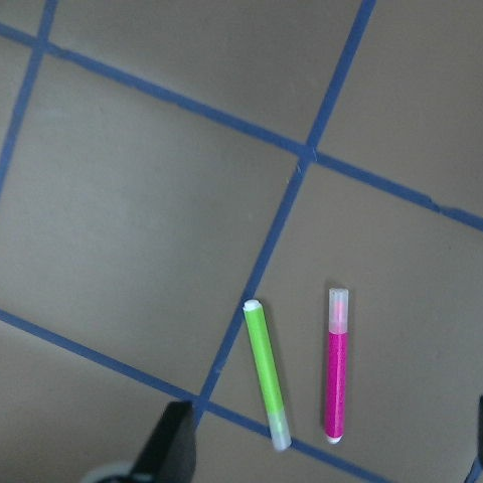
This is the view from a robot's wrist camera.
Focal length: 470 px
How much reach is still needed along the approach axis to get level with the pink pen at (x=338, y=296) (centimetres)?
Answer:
22.5
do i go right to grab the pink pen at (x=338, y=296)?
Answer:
yes
